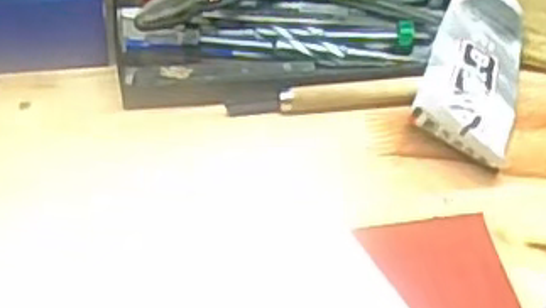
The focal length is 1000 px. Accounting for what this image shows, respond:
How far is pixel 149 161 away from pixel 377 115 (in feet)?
0.350

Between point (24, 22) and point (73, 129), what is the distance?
0.057 metres

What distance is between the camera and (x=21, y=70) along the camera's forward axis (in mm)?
480

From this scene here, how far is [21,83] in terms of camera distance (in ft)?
1.553

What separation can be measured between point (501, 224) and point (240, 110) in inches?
5.06

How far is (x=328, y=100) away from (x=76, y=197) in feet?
0.403

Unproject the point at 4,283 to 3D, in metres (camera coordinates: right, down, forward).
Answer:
(-0.101, 0.049, 0.380)

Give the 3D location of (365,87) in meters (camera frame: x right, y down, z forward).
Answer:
(0.044, -0.031, 0.468)

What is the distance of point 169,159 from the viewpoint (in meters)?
0.444

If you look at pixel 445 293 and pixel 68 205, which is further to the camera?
pixel 68 205

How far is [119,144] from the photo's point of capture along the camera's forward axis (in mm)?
450

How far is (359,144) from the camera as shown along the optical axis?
0.445 metres

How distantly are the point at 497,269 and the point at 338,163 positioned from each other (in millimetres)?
84

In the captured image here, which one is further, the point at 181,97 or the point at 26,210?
the point at 181,97

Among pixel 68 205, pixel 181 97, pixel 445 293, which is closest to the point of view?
pixel 445 293

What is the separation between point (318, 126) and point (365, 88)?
0.105 ft

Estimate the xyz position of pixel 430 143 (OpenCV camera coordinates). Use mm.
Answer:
(71, -5, 449)

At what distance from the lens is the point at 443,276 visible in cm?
38.8

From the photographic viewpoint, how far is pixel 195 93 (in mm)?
466

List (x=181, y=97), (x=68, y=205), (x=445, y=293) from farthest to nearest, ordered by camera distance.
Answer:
(x=181, y=97)
(x=68, y=205)
(x=445, y=293)

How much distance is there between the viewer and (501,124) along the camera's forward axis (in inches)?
17.84

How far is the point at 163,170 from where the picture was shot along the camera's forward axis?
440 mm

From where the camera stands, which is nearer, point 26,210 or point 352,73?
point 26,210
